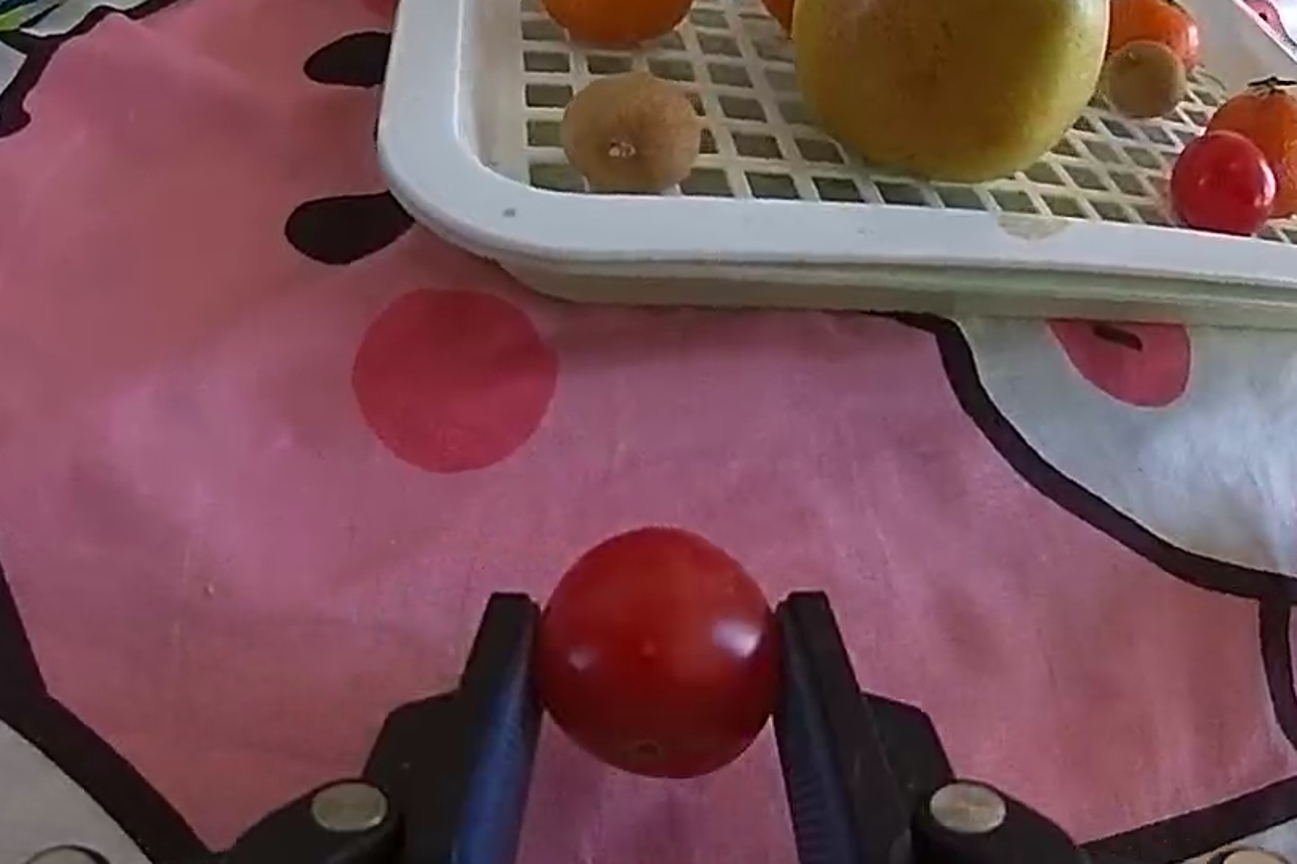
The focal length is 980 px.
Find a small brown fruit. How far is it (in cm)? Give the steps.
Pixel: (628, 126)
Edge pixels: (560, 132), (701, 132)
Apparent size = 701 − 560 = 141 px
True size ≈ 2.8 cm
Distance = focal length × true size / apparent size = 980 × 2.8 / 141 = 19.5 cm
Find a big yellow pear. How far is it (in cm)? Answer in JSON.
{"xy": [953, 11], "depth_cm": 17.9}
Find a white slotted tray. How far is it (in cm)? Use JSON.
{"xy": [777, 213], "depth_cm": 16.1}
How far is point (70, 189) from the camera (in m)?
0.18
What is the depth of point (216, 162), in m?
0.20
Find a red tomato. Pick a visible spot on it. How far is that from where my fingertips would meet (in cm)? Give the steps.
Where the fingertips would meet: at (651, 626), depth ≈ 13.1 cm
Red tomato: at (654, 641), depth ≈ 10.3 cm
Ahead = object depth − fingertip depth = 10.3 − 13.1 = -2.8 cm
Right of the fingertips ≈ 0.0 cm
Down from the fingertips ≈ -0.6 cm
Total distance = √(ahead² + right² + down²) = √((-2.8)² + 0.0² + (-0.6)²) = 2.9 cm
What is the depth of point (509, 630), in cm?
10.7
